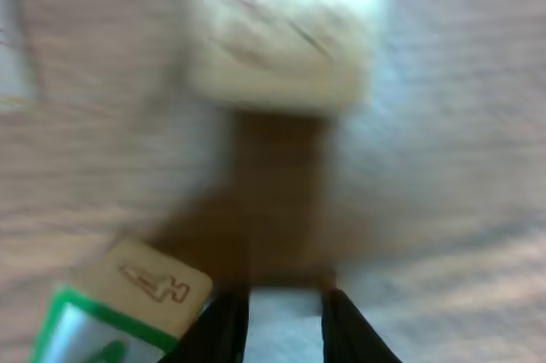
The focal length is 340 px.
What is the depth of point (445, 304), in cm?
9.7
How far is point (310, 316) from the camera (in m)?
0.100
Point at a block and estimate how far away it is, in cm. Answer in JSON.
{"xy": [284, 50], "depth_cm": 8.6}
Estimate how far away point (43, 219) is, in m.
0.098
